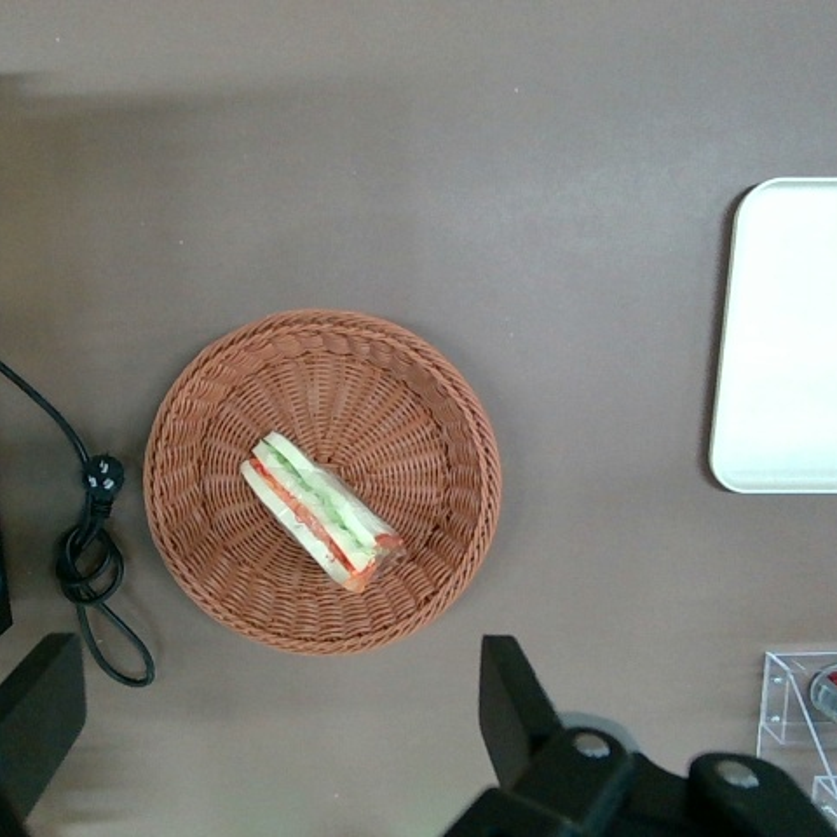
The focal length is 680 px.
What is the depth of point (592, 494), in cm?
60.7
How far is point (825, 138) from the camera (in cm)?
54.5
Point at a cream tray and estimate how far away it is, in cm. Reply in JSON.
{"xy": [811, 330], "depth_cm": 57.2}
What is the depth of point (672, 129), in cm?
54.7
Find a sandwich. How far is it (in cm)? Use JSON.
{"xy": [318, 510], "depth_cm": 51.7}
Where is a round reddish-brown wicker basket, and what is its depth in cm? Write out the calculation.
Position in the image: (421, 400)
Opposite edges: (143, 483), (501, 483)
Size in pixels = 501 − 143 = 358 px
Physical size ≈ 29.1 cm
Depth = focal length × physical size / size in pixels = 680 × 29.1 / 358 = 55.3 cm
